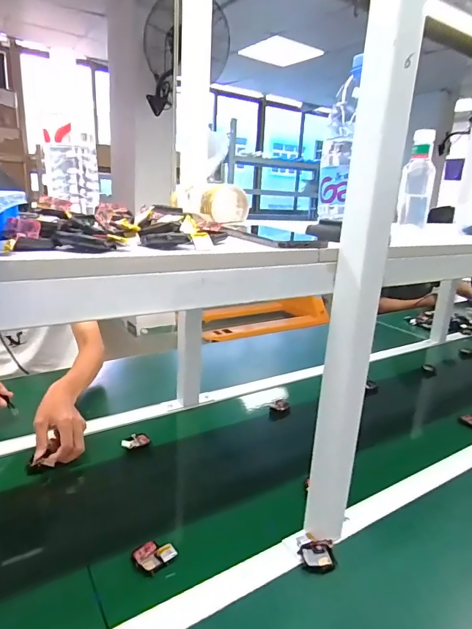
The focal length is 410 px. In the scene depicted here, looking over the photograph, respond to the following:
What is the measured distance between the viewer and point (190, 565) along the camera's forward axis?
3.273 feet

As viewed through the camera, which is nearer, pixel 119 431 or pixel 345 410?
pixel 345 410

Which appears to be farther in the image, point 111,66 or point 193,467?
point 111,66

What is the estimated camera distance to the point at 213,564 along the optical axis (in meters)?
1.012

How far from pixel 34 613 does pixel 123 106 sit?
105.09 inches

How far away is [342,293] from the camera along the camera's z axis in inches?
19.19

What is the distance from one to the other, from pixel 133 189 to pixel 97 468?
2168 mm

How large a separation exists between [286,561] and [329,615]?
0.078 meters

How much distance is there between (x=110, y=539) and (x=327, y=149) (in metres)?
0.751

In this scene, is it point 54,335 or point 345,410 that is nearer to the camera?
point 345,410

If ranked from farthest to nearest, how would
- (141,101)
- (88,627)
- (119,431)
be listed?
1. (141,101)
2. (119,431)
3. (88,627)

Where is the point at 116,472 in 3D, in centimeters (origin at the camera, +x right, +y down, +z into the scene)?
(-22.1, 29.2, 76.0)

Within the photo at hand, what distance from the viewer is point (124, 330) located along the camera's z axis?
284.0 centimetres

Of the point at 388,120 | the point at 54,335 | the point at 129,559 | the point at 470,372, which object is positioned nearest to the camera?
the point at 388,120

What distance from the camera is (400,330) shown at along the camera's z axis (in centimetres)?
147.6

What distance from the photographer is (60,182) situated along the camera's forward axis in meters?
0.589

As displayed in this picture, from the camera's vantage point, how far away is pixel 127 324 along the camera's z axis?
2.834 metres

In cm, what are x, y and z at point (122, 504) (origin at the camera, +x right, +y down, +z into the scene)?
(-21.0, 35.2, 76.5)

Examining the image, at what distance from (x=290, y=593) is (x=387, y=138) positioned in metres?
0.541

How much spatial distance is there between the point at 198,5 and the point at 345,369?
2424 millimetres

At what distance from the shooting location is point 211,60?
243.2 centimetres

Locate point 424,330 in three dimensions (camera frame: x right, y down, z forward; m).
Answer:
(0.652, 0.057, 1.422)

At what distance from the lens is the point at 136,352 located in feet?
9.299
